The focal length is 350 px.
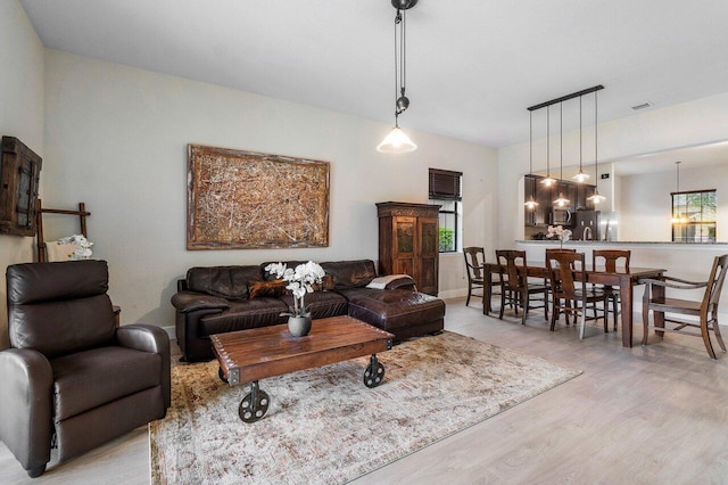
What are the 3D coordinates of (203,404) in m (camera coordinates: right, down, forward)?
(-1.15, 1.15, 2.49)

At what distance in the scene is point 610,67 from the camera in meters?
3.80

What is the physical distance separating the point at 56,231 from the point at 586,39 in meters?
5.46

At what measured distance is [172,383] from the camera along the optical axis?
112 inches

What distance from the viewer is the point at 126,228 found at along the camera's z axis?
3.83 m

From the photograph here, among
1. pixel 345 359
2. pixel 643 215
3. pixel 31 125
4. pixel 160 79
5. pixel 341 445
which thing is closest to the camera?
pixel 341 445

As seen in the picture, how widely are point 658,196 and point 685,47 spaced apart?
277 inches

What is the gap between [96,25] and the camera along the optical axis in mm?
3100

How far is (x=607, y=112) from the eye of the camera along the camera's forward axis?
510 cm

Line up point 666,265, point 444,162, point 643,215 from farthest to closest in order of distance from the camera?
1. point 643,215
2. point 444,162
3. point 666,265

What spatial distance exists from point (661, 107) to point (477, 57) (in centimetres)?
330

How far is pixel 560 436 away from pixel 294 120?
4.57 meters

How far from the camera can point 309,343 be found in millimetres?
2598

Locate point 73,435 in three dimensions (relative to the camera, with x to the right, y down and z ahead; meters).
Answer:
(-1.53, 1.02, 1.84)

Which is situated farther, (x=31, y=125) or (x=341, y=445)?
(x=31, y=125)

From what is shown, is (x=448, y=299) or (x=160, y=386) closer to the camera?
(x=160, y=386)

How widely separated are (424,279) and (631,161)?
5.77m

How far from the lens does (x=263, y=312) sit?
359 cm

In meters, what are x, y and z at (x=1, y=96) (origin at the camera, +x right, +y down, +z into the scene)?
(-2.55, -1.03, 2.45)

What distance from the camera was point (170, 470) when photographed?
5.90ft

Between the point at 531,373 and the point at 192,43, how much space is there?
437 centimetres

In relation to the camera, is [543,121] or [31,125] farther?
[543,121]

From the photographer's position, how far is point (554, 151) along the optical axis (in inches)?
246
